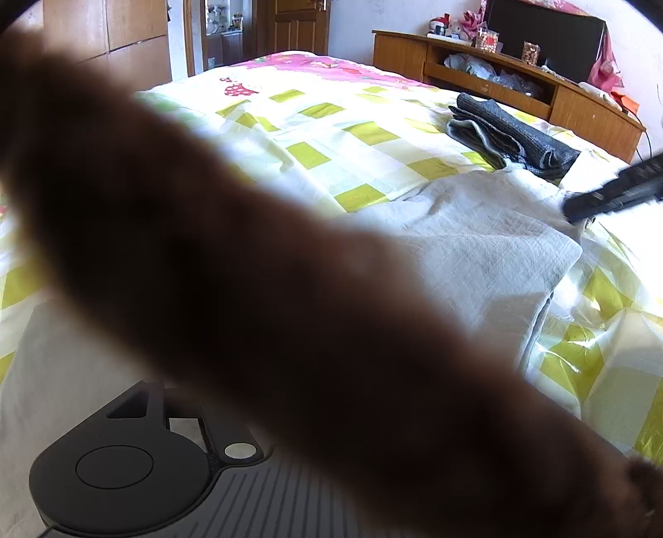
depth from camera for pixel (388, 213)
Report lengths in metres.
Looks like 0.230 metres.

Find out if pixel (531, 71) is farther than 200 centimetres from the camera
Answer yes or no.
no

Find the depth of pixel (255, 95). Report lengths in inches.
Somewhere near 19.6 inches.

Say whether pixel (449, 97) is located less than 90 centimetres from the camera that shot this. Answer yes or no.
yes

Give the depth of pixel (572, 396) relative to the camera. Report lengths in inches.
Its depth is about 5.4 inches.

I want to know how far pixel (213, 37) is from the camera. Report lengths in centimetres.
The depth is 323.7 centimetres.

